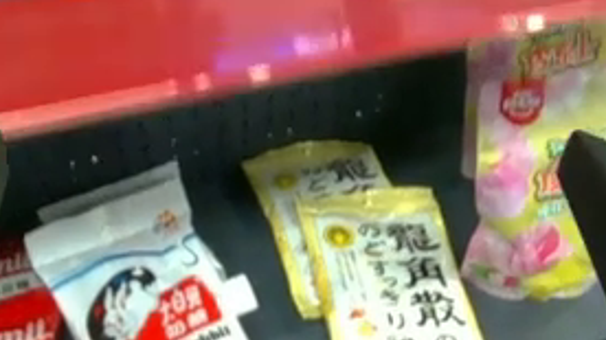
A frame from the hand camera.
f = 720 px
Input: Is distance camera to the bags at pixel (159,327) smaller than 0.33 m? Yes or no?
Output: No.
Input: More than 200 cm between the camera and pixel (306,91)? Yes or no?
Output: No.
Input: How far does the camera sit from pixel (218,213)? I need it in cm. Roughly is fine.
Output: 68 cm.
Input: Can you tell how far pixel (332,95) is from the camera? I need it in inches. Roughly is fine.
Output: 28 in.
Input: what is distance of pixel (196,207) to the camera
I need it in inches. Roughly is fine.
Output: 27 in.
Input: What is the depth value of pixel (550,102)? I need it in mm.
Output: 554 mm.
